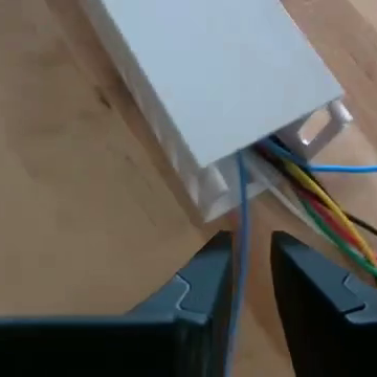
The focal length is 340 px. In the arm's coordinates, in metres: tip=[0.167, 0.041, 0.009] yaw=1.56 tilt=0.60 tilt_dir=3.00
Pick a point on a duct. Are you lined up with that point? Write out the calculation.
Duct: at (223, 85)
Going straight down, the gripper lands at: (243, 252)
Gap right in the image ≈ -0.012 m
Gap up in the image ≈ 0.052 m
Image right, in the arm's axes = (cos(yaw), sin(yaw)) = (cos(1.56), sin(1.56)) = (0.011, 1.000)
Image up, in the arm's axes = (-sin(yaw), cos(yaw)) = (-1.000, 0.011)
Move = gap right * image right + gap up * image up = -0.012 * (0.011, 1.000) + 0.052 * (-1.000, 0.011) = (-0.052, -0.011) m
New position = tip + move = (0.167, 0.041) + (-0.052, -0.011) = (0.115, 0.030) m
Distance to move = sqrt((-0.052)^2 + (-0.011)^2) = 0.053 m
Lined up (within 0.02 m)? 0.053 >= 0.02, so no
